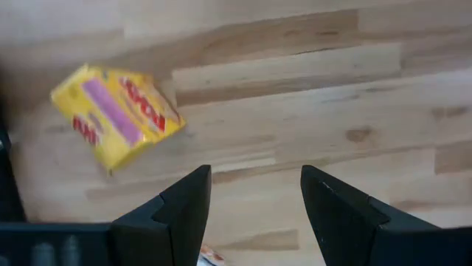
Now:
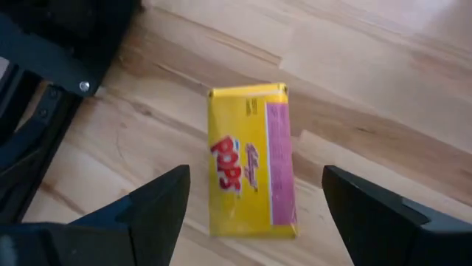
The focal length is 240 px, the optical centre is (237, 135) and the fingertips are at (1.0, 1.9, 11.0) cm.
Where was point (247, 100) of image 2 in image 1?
[67, 90]
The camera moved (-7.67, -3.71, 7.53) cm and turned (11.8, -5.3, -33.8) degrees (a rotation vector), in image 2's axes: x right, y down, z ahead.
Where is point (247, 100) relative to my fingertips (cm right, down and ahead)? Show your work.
Same point in image 1: (67, 90)
Lens distortion: small
With the camera's turn undone = (67, 90) rotated by (-11.8, 5.3, 33.8) degrees = (139, 66)
Parallax in x = 139 - 247 = -108 px
Pixels from centre = 139 - 237 = -98 px
Depth = (focal length * move right - pixels from centre * move ahead) / parallax = (240 * (-7.67) - (-98) * 7.53) / (-108) = (-1840.8 - (-737.94)) / (-108) = -1102.86 / (-108) = 10.2 cm
Right of the camera = (x - centre x) * depth / focal length = (247 - 237) * 10.2 / 240 = 0.4 cm
Down from the camera = (y - centre y) * depth / focal length = (100 - 135) * 10.2 / 240 = -1.5 cm
From the fingertips = (right, down, depth) - fingertips = (0.4, -1.5, 10.2) - (1.0, 1.9, 11.0) = (-0.6, -3.4, -0.8) cm
Between the fingers? no
